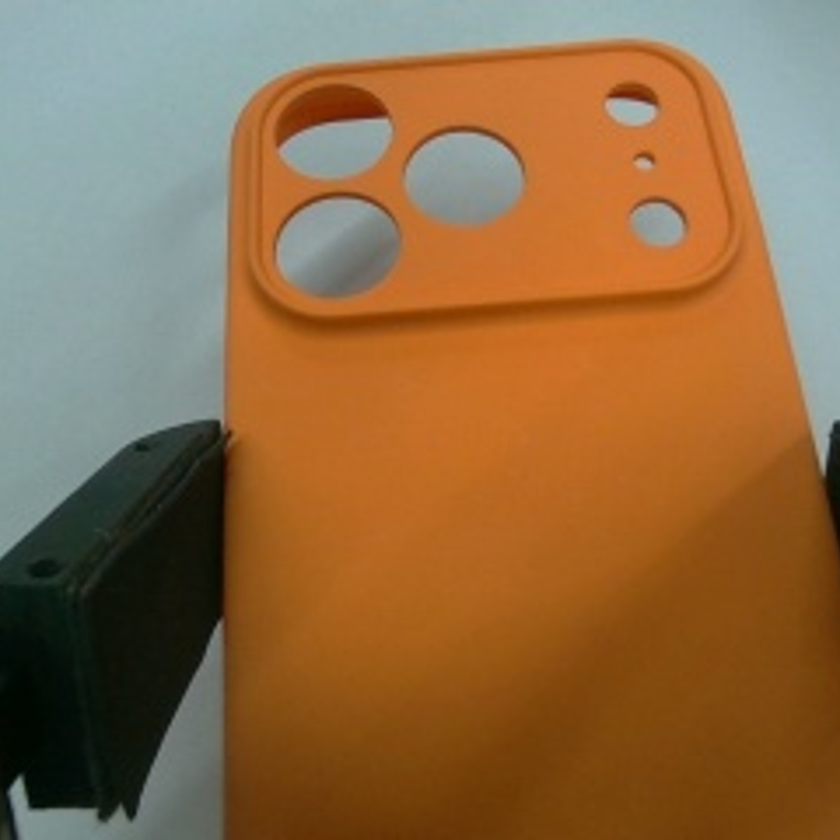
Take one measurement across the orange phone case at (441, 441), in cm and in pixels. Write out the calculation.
Physical span ≈ 6.6 cm
Edges: (232, 441), (810, 441)
Span in pixels = 810 - 232 = 578 px
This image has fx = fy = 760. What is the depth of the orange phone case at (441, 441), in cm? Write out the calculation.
Depth = focal length * physical span / span in pixels = 760 * 6.6 / 578 = 8.7 cm
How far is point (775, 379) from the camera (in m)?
0.089
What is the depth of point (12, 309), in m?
0.145
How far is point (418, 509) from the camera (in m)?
0.084
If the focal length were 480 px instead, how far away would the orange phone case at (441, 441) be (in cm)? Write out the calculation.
Depth = focal length * physical span / span in pixels = 480 * 6.6 / 578 = 5.5 cm
